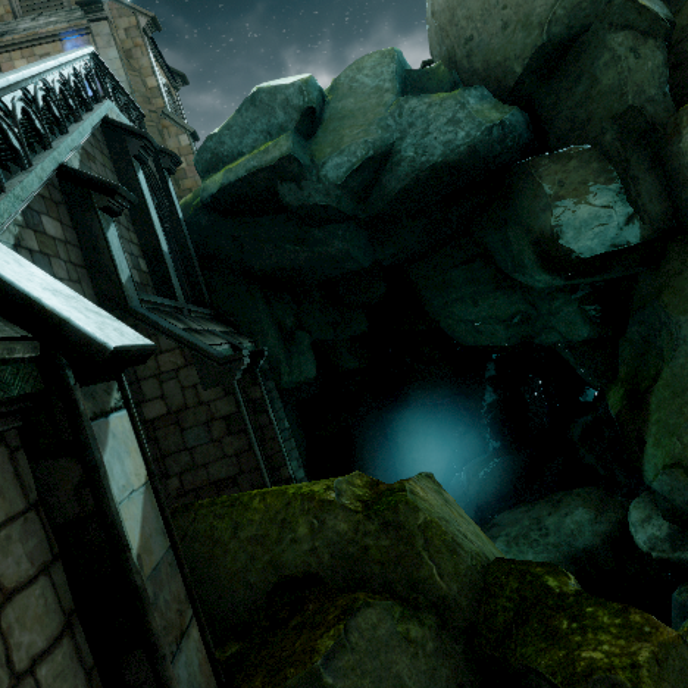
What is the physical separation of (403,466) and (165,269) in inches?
690

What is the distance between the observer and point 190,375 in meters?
8.05

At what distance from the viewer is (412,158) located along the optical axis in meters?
11.4

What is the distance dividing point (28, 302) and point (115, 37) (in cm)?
1987

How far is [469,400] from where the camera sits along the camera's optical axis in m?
24.9

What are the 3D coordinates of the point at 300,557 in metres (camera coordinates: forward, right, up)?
(4.16, -0.35, -1.81)

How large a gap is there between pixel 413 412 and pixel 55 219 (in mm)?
19584

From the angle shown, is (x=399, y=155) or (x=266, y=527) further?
(x=399, y=155)

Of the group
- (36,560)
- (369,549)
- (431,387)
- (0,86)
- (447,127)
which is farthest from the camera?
(431,387)

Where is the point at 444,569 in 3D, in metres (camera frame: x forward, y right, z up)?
(4.12, 0.89, -1.94)

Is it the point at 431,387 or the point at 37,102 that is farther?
the point at 431,387

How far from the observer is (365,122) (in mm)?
11604

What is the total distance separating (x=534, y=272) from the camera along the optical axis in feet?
40.3

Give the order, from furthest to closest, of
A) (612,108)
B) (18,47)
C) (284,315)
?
(18,47) → (284,315) → (612,108)

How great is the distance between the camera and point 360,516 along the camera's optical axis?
4.36 meters

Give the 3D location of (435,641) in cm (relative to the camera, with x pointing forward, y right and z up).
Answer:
(381, 75, -234)

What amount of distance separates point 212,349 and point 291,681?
5.87 meters

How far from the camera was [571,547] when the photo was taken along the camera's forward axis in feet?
46.4

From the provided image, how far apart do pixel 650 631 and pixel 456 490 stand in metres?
23.1

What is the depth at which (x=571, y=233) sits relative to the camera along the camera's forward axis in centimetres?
1019

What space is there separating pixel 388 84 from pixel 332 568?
449 inches

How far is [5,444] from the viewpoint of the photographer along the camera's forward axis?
2718 mm
